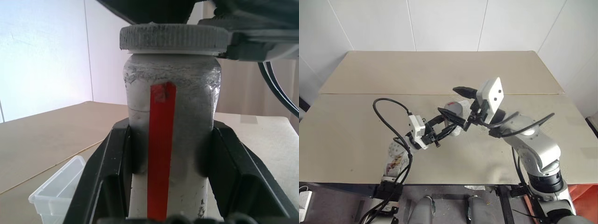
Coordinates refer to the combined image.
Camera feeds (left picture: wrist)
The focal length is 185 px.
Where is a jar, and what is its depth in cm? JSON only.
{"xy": [170, 140], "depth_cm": 7.3}
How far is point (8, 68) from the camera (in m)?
0.618
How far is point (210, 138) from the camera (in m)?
0.079
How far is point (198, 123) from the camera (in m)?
0.072
